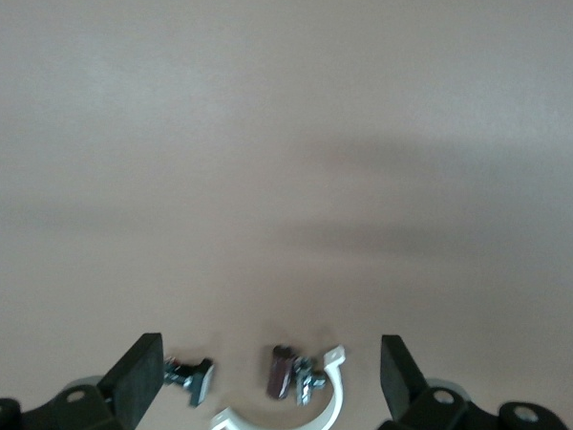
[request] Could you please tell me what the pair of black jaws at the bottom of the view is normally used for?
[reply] They are normally used for gripping and picking up objects.
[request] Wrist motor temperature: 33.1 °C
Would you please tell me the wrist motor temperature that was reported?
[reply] The wrist motor temperature was reported as 33.1 °C.
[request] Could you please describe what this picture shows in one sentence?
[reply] A robot gripper's two black fingers reach in from the bottom edge over a plain, pale surface, with a few small pieces of hardware and a curved white object lying between them.
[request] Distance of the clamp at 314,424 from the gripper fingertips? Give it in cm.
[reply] 39.4
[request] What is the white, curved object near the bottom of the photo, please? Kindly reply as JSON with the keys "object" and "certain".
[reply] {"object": "a white curved, hook-like piece", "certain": false}
